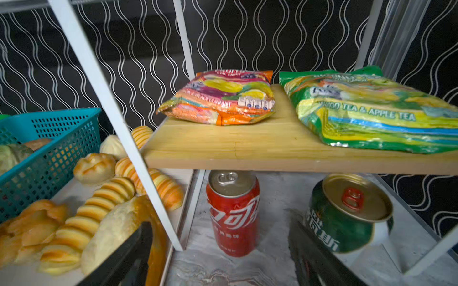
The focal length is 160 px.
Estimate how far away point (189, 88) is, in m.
0.194
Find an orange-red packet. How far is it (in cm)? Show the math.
Location: (221, 99)
Endpoints: (172, 97), (273, 97)
Size in pixels = 273 - 172 = 101 px
Actual size ≈ 11.6 cm
Distance = focal length * actual size / size in pixels = 160 * 11.6 / 101 = 18.4 cm
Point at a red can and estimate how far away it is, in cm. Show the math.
Location: (232, 212)
Endpoints: (210, 213), (257, 214)
Size in pixels = sqrt((257 - 210)^2 + (214 - 213)^2) = 47 px
Actual size ≈ 5.3 cm
Distance = focal length * actual size / size in pixels = 160 * 5.3 / 47 = 18.0 cm
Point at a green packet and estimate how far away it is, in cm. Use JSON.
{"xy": [371, 111], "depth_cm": 12.8}
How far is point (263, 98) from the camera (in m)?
0.176
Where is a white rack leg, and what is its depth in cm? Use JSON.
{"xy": [118, 124], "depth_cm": 12.8}
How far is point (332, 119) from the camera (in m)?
0.136
